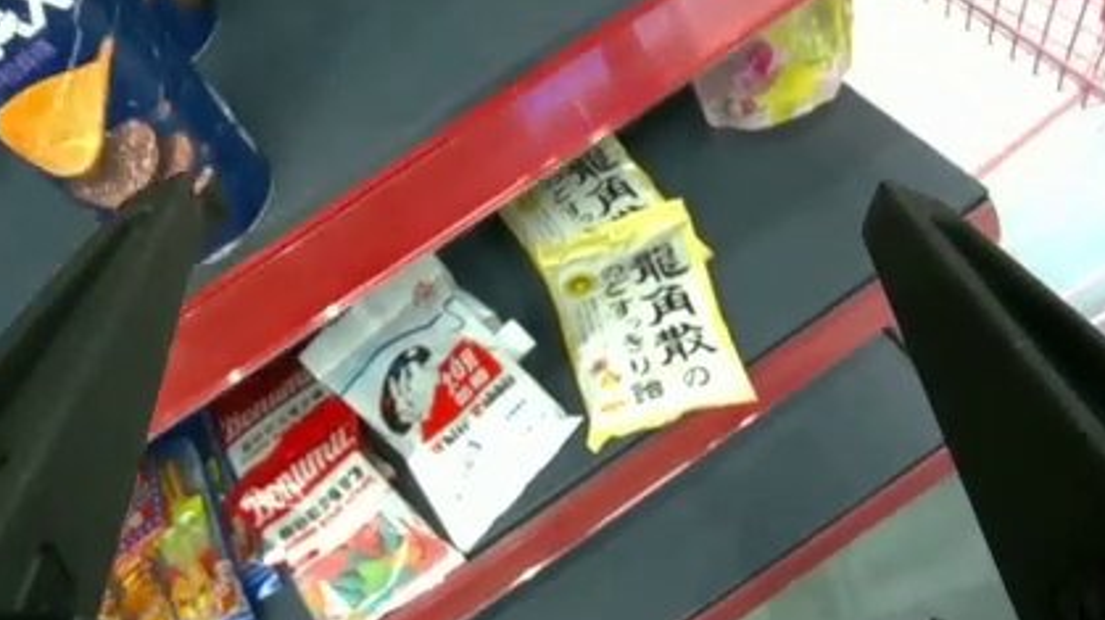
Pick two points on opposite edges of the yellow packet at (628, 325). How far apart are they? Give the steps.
True size ≈ 12.2 cm
Opposite edges: (569, 344), (715, 299)
Apparent size = √((715 - 569)² + (344 - 299)²) = 153 px
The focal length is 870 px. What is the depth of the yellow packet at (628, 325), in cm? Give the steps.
Depth = focal length · true size / apparent size = 870 · 12.2 / 153 = 69.4 cm
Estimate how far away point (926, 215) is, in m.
0.117
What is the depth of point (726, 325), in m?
0.707
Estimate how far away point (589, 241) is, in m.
0.766
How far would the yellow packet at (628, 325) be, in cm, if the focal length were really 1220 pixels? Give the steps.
Depth = focal length · true size / apparent size = 1220 · 12.2 / 153 = 97.3 cm
